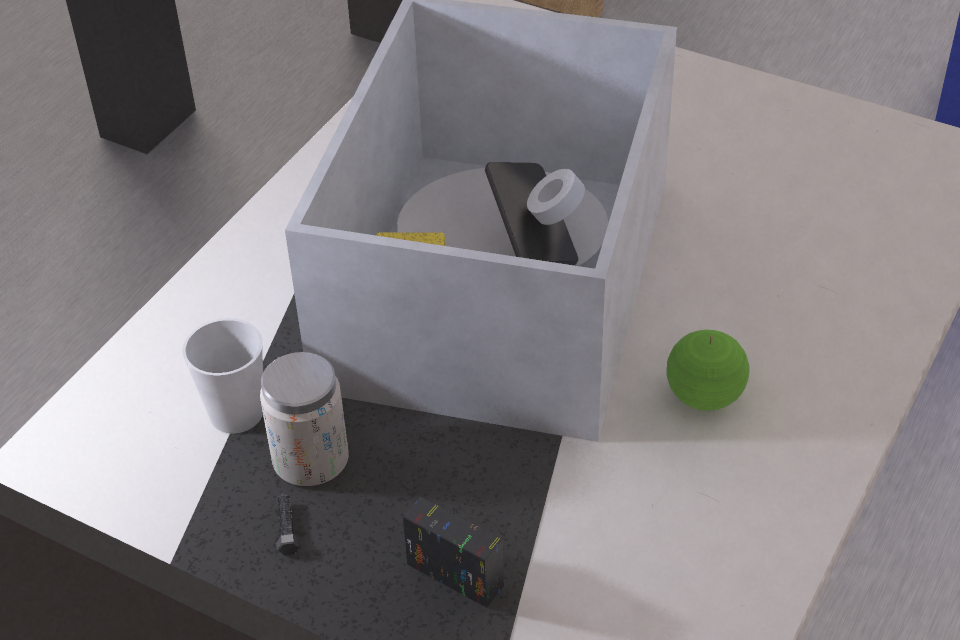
Operator: Tell me if the box near x=454, y=551 would slide into a 0.17 m opening without touching the sides. Return a boolean.
Robot: true
Operator: The cup, length end to end? Round it.
Robot: 0.1 m
Operator: Please check if the cup's width goes beyond 0.095 m. Return a boolean.
Robot: false
Operator: I'd like to know which is nearer the camera: the box near x=454, y=551 or the phone.
Robot: the box
Operator: I want to know how far the jar is from the camera. Round it.
Robot: 1.4 m
Operator: Is the jar's width under 0.092 m? Return a boolean.
Robot: true
